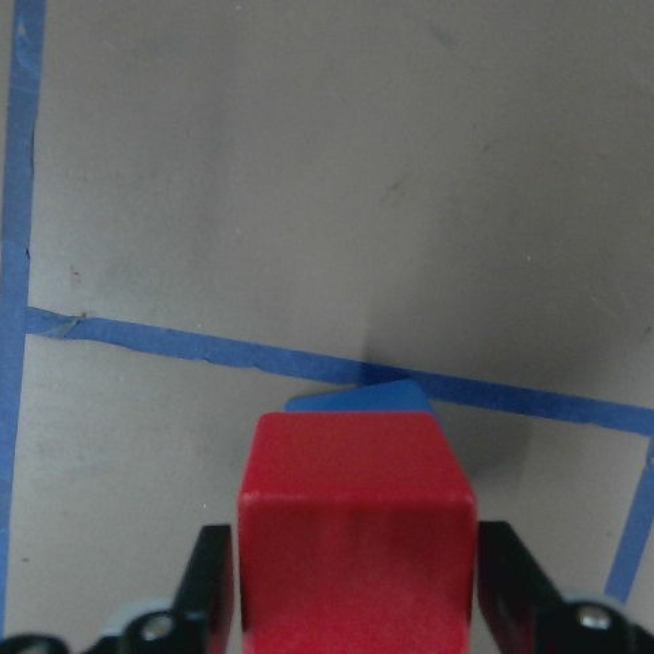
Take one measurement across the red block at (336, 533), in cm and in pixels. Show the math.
Physical span ≈ 5.1 cm
Opposite edges: (239, 533), (476, 533)
Span in the image = 476 - 239 = 237 px
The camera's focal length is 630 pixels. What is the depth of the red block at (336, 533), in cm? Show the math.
Depth = focal length * physical span / span in the image = 630 * 5.1 / 237 = 13.6 cm
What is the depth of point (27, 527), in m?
0.239
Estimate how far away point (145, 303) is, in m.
0.219
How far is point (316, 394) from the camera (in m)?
0.225
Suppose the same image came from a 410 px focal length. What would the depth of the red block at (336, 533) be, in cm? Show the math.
Depth = focal length * physical span / span in the image = 410 * 5.1 / 237 = 8.8 cm
